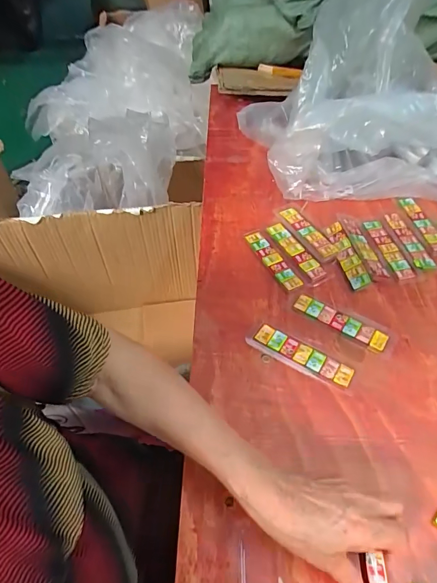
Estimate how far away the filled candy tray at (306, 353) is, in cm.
45.3
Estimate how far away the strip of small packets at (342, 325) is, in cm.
47.9
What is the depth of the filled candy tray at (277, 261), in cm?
54.6
